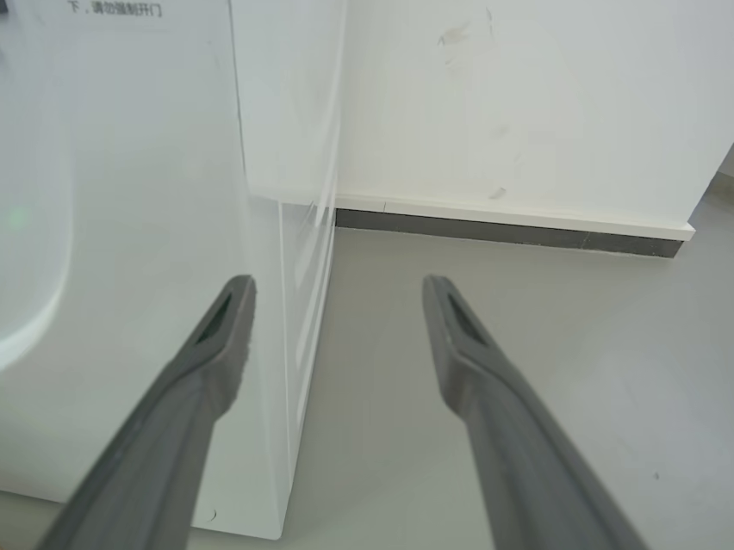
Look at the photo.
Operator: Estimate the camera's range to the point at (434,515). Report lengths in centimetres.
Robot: 47.0 cm
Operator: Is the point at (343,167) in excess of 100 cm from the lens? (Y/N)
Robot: N
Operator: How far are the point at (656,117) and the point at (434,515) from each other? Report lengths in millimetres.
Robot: 685 mm
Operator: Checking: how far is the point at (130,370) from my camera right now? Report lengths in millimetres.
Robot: 238 mm
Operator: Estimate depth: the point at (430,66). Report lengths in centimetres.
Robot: 67.5 cm
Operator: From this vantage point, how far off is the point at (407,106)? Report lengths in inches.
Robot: 28.3 in
